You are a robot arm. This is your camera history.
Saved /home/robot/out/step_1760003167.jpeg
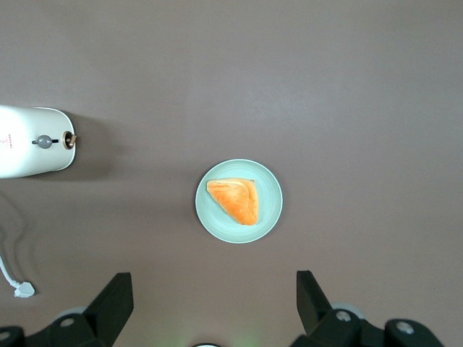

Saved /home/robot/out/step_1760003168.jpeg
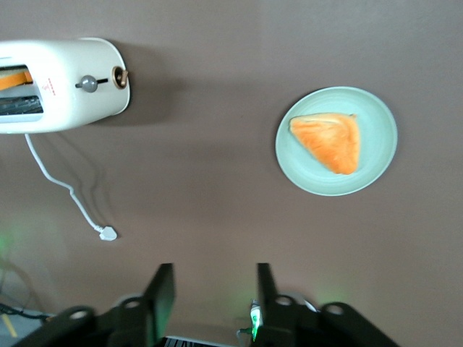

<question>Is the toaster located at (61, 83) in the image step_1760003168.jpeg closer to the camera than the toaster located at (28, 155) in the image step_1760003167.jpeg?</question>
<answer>yes</answer>
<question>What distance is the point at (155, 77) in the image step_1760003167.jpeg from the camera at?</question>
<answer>approximately 61.3 centimeters</answer>
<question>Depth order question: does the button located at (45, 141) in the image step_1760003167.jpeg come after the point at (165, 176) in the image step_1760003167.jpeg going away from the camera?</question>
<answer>no</answer>
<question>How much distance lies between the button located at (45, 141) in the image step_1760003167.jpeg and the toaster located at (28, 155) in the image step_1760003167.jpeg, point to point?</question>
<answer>approximately 3.6 centimeters</answer>
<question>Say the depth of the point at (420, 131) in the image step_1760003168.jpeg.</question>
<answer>approximately 46.9 centimeters</answer>
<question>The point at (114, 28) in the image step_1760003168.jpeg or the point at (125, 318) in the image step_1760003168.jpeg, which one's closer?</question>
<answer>the point at (125, 318) in the image step_1760003168.jpeg</answer>
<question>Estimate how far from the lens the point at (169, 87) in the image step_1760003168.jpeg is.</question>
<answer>approximately 51.7 centimeters</answer>
